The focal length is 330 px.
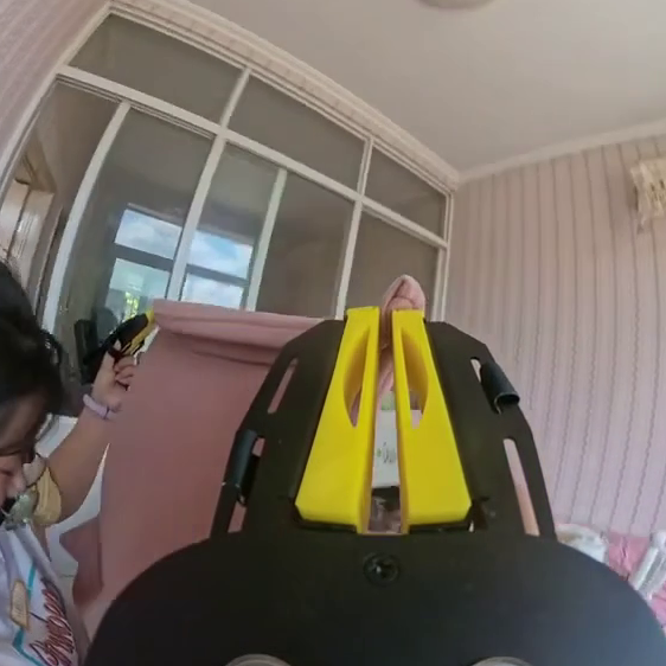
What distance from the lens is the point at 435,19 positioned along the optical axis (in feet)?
3.60

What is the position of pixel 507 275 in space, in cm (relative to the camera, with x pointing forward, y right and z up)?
(197.3, 115.5, 37.4)

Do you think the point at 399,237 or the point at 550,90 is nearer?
the point at 550,90

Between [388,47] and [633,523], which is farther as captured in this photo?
[388,47]

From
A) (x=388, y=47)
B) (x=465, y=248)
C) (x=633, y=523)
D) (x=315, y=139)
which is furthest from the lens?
(x=465, y=248)

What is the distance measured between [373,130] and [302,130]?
20.59 inches

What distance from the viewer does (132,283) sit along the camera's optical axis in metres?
1.47

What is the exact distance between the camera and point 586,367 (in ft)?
4.80

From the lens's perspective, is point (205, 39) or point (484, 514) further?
point (205, 39)

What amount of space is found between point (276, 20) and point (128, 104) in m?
0.90

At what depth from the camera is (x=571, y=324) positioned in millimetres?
1563

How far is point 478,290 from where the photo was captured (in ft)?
7.15

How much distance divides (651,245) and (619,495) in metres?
1.33

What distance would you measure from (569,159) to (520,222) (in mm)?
557

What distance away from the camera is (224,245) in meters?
1.70

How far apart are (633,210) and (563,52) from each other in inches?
37.15

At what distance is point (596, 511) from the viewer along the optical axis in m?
1.25

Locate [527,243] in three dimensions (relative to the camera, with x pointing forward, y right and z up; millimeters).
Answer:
(1857, 1261, 575)

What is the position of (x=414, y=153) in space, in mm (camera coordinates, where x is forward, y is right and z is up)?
(2160, 570, 1318)

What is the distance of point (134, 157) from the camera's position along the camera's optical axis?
1.36 meters

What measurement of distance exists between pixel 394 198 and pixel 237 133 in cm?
115.6

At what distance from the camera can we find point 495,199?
6.898ft

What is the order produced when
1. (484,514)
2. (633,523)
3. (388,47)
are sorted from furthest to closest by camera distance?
(388,47) > (633,523) > (484,514)
